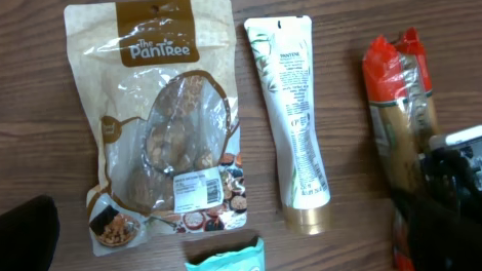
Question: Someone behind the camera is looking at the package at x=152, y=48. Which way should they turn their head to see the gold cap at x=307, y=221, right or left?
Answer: Right

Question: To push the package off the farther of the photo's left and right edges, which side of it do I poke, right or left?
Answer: Left

